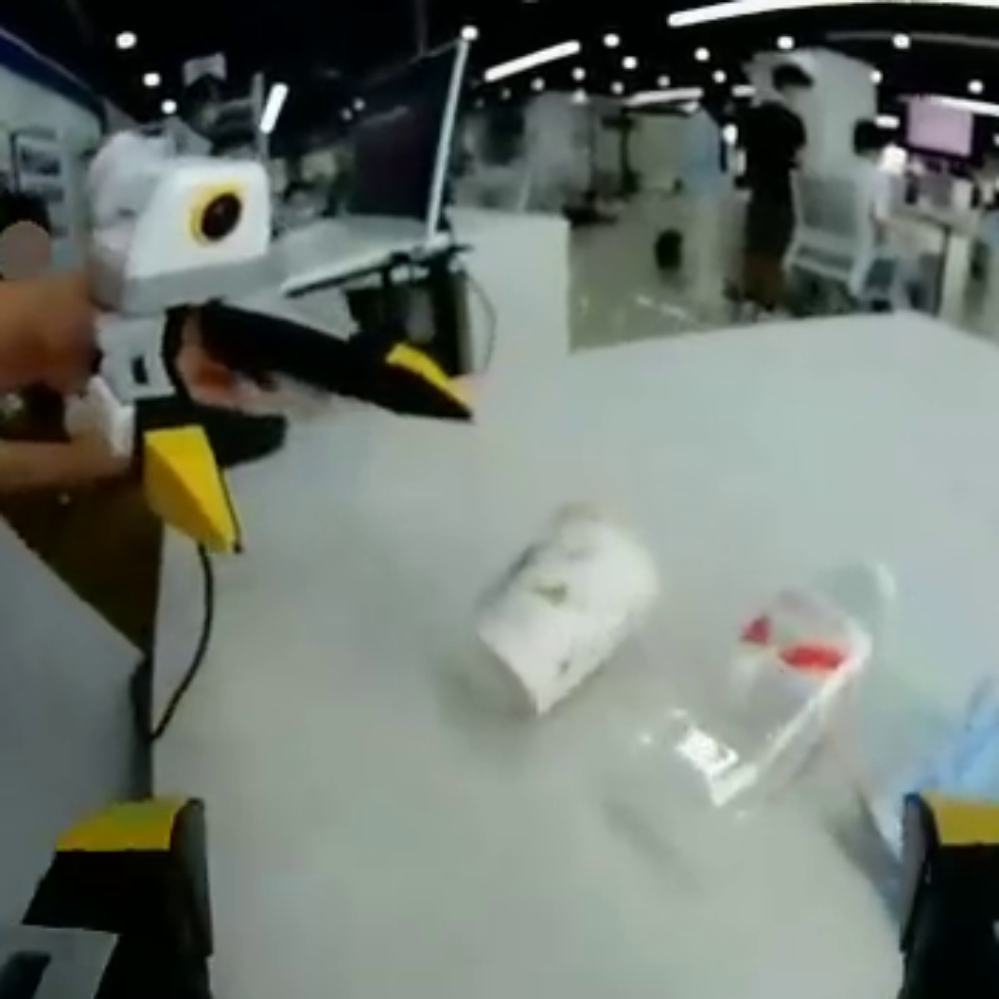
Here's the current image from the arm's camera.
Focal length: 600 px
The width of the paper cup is 59mm.
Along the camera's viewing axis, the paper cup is 257mm out.
